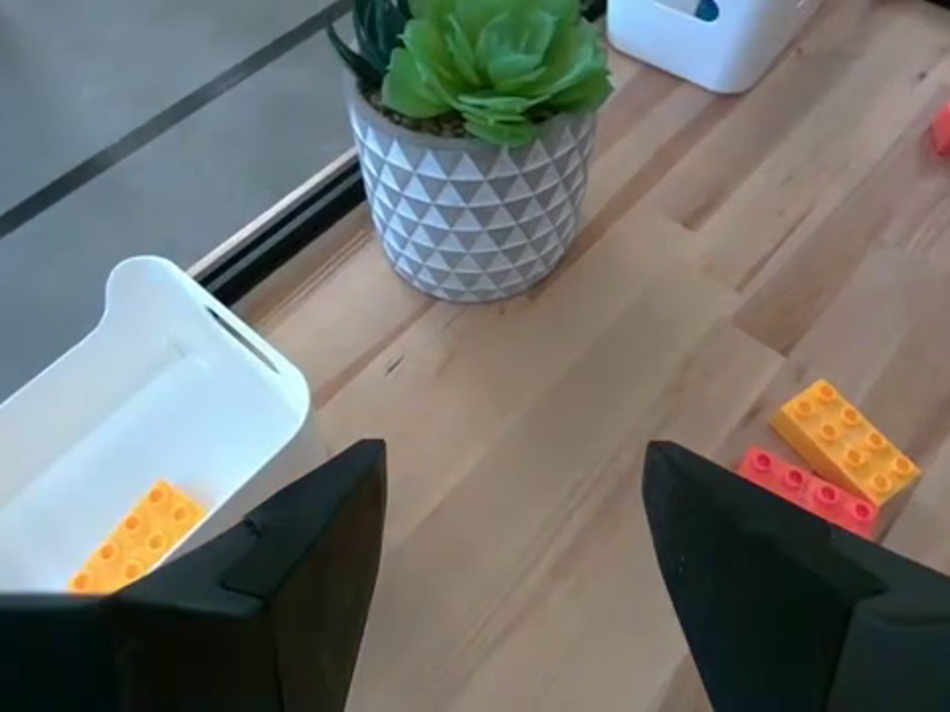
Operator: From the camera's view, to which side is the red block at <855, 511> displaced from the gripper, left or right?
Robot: Right.
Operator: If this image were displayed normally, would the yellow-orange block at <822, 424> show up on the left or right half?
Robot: Right.
